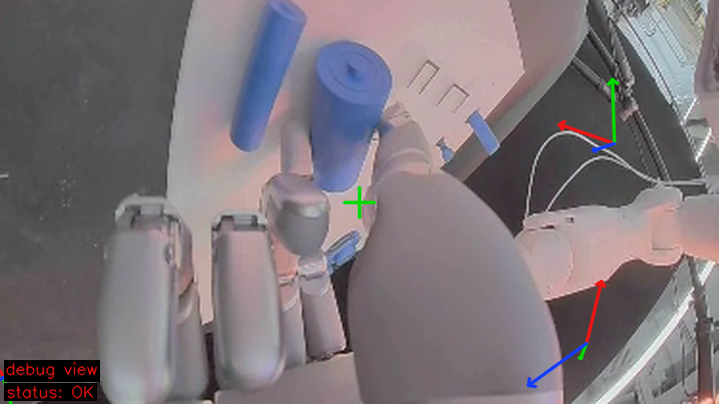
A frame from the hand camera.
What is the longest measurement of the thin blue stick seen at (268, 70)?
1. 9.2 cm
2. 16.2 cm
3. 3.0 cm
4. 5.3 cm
4.
